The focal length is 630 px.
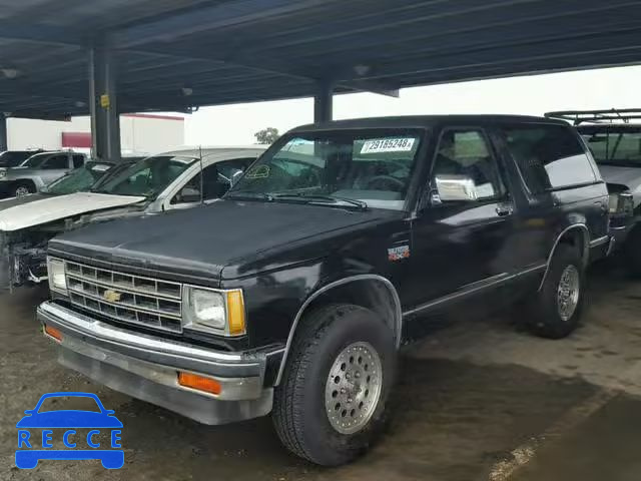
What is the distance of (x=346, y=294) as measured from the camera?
3.52 metres

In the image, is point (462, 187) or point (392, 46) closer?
point (462, 187)

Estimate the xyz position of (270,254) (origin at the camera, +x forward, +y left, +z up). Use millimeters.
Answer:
(3062, 242, -66)

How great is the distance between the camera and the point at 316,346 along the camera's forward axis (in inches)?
125

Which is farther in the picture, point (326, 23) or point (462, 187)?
point (326, 23)

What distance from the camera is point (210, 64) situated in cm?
1955

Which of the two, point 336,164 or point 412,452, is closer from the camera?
point 412,452

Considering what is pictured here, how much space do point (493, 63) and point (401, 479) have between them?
16566mm

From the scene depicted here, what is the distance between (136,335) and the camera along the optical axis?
3.27 meters

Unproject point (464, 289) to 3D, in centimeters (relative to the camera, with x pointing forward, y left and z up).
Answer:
(415, -95, -32)

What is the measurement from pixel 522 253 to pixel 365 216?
1619mm

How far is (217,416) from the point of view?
301 cm

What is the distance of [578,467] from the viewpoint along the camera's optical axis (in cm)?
334

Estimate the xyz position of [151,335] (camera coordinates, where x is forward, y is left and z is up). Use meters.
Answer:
(3.26, 0.87, -0.49)

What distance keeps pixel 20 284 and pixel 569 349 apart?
16.8 ft

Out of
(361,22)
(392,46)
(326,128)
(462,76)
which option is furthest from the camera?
(462,76)

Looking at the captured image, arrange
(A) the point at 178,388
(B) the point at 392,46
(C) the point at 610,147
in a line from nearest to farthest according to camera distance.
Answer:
(A) the point at 178,388 < (C) the point at 610,147 < (B) the point at 392,46

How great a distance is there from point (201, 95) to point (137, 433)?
25467 mm

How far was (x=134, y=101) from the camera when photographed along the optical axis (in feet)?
98.2

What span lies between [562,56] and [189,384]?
1669 cm

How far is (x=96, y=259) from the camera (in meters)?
3.46

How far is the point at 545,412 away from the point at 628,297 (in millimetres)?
3682

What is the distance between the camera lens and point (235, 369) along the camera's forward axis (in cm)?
289
